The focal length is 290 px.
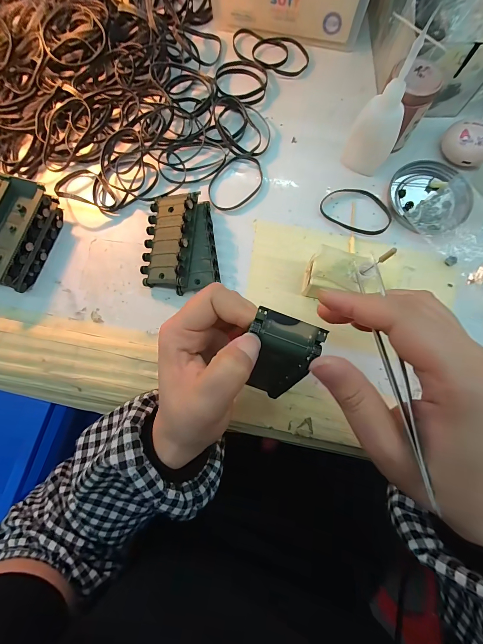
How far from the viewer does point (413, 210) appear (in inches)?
11.53

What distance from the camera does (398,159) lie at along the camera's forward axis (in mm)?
304

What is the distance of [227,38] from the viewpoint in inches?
13.54

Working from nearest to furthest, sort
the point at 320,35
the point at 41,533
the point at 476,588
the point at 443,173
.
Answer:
the point at 476,588
the point at 41,533
the point at 443,173
the point at 320,35

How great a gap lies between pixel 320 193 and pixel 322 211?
2.2 centimetres

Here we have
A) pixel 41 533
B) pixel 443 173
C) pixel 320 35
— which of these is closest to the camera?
pixel 41 533

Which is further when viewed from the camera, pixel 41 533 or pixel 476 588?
pixel 41 533

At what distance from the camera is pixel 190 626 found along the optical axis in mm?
243

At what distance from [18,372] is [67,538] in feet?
0.48

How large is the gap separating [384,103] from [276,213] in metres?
0.12

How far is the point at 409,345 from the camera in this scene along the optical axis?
13.3 cm

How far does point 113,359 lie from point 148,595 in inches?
7.92

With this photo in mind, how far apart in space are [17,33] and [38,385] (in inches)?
14.50

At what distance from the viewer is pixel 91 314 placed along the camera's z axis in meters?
0.28

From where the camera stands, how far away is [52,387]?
10.27 inches

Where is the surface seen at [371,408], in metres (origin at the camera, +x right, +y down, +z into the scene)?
(0.062, 0.041, 0.139)

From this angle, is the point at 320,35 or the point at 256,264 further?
the point at 320,35

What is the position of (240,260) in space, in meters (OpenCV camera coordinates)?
(-0.001, -0.061, 0.286)

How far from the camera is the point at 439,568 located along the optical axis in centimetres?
15.7

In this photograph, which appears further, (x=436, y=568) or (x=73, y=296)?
(x=73, y=296)

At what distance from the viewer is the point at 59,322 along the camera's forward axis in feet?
0.90

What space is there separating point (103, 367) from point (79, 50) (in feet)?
1.11

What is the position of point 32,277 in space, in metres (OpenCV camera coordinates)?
(-0.204, -0.043, 0.283)
